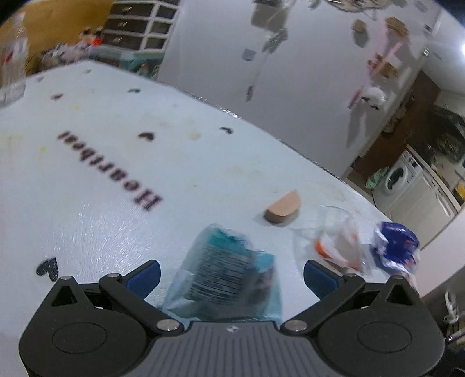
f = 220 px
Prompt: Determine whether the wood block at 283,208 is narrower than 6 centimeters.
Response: yes

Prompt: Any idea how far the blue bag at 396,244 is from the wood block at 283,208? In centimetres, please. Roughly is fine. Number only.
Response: 25

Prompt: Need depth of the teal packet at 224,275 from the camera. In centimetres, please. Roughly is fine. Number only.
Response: 15

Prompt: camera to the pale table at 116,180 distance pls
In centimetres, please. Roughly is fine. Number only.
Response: 23

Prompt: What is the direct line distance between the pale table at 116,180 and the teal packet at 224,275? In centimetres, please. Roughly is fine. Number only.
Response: 18

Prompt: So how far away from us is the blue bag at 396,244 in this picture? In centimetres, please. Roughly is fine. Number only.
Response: 31

